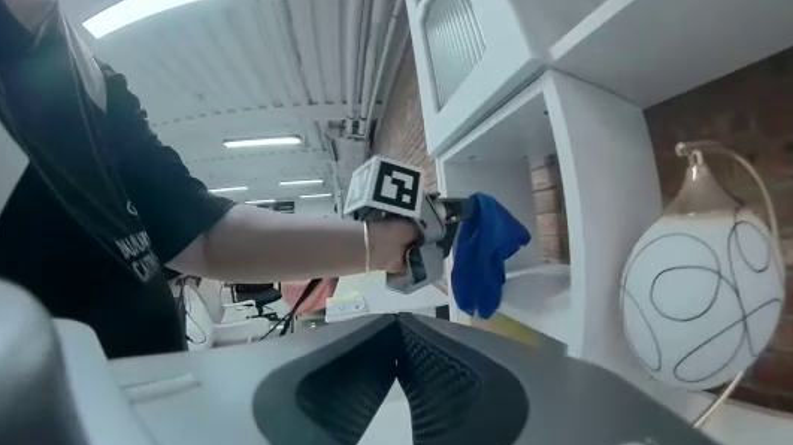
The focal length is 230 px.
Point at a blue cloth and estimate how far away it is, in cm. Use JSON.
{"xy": [492, 236], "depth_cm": 30.0}
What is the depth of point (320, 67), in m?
2.217
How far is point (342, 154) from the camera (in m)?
3.871
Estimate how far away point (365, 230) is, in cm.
26.2
